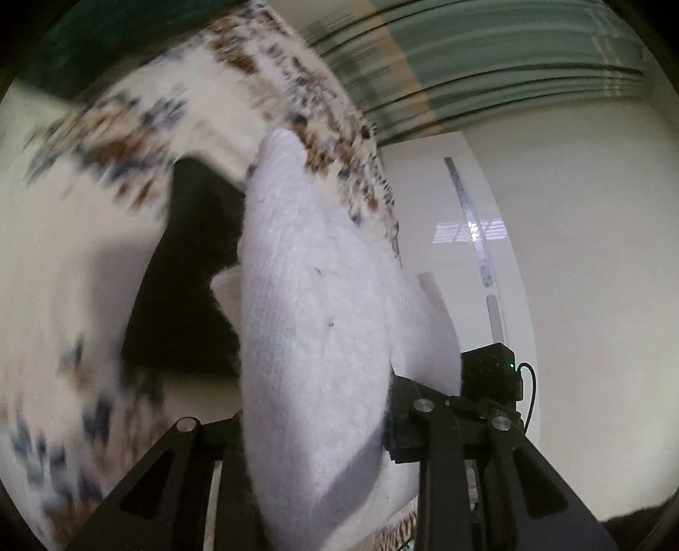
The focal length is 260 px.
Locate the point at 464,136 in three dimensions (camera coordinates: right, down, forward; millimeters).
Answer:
(682, -848, 1173)

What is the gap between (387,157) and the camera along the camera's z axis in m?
1.25

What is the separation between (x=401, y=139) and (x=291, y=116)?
1.01 m

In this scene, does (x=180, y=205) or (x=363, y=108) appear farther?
(x=363, y=108)

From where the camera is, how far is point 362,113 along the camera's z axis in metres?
1.09

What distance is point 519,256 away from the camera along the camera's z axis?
88.5 centimetres

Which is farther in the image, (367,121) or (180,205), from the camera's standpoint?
(367,121)

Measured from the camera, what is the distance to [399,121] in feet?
3.92

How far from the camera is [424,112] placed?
1.13 metres

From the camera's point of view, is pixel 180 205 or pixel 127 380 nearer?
pixel 127 380

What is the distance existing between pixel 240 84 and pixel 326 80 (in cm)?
57.3

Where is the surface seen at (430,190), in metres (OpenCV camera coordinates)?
(0.400, -0.444, 1.096)

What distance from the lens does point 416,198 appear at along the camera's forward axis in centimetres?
110.3

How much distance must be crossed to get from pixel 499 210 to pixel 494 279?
348 mm

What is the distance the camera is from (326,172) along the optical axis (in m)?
0.60

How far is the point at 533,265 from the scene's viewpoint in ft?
2.76

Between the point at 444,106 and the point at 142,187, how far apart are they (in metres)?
1.42
